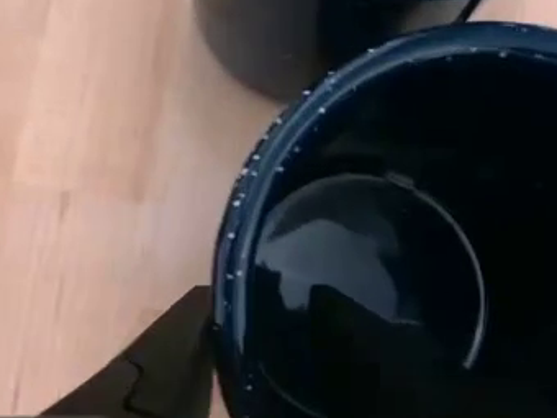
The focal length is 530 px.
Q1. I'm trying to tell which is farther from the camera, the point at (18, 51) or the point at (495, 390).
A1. point at (18, 51)

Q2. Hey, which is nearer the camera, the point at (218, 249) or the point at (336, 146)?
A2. point at (218, 249)

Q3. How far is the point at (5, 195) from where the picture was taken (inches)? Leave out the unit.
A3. 6.6

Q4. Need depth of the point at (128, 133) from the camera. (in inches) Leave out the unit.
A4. 6.9

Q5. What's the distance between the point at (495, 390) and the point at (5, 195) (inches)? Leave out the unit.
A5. 6.1

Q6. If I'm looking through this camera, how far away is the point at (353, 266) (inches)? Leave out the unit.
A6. 6.8

